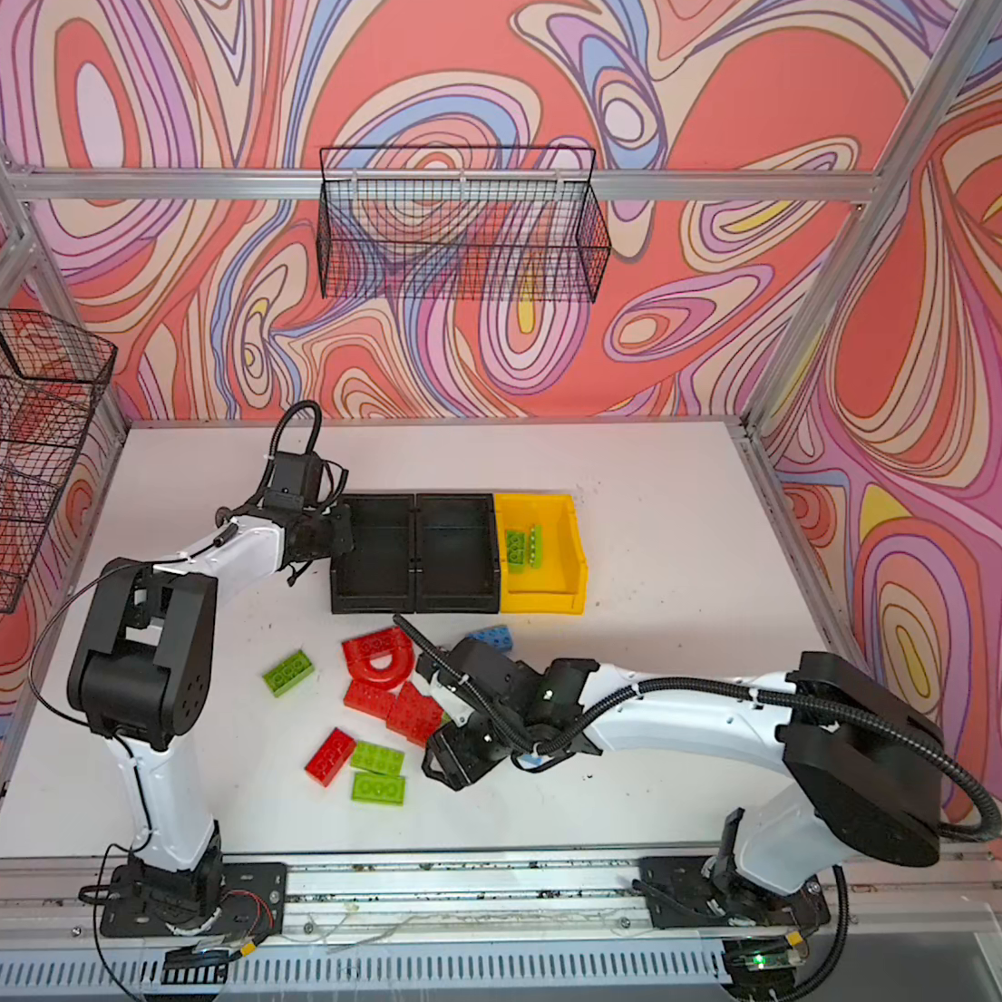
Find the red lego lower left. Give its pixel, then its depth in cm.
(337, 746), 83.9 cm
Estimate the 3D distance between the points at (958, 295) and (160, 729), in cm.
100.7
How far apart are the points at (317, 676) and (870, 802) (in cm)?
65.3
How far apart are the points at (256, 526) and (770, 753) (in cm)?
49.7
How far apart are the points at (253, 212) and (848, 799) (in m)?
0.97
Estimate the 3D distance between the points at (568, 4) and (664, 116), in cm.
19.6
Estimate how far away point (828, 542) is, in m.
1.07
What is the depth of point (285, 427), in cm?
80.8
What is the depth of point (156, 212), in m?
0.97
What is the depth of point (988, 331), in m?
0.77
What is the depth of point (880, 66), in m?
0.84
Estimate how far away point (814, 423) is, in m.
1.11
